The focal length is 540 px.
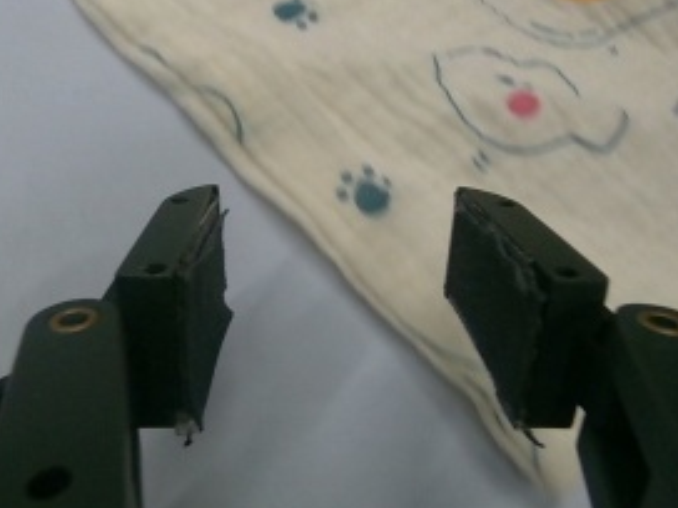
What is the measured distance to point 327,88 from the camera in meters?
0.16

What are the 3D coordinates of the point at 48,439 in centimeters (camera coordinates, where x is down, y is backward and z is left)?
(1.8, -5.1, 2.8)

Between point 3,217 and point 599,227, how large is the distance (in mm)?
155

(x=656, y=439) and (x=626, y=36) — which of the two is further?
(x=626, y=36)

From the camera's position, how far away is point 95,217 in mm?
130

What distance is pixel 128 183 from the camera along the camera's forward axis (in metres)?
0.14

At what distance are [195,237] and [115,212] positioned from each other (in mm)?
57

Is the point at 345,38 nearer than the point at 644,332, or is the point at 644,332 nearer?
the point at 644,332

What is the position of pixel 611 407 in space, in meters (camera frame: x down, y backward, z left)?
(0.020, -0.073, -0.035)

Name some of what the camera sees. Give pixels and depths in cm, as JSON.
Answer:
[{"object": "cloth", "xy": [522, 95], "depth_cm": 17.2}]

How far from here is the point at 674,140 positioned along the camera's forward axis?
0.17 m

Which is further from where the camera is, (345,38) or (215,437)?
(345,38)

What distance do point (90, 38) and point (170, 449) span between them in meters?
0.12

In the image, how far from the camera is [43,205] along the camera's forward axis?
0.13 m

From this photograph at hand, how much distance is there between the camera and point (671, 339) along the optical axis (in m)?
0.07

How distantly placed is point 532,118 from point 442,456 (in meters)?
0.10

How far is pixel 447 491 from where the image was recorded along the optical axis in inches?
4.50

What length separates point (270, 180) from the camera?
0.470 ft
